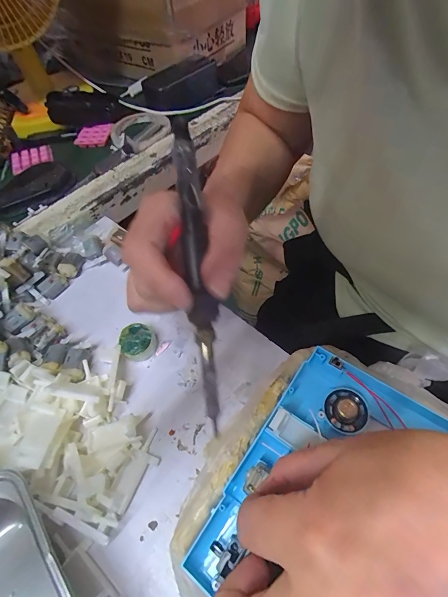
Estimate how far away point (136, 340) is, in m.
0.285
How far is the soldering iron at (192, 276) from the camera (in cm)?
18.7
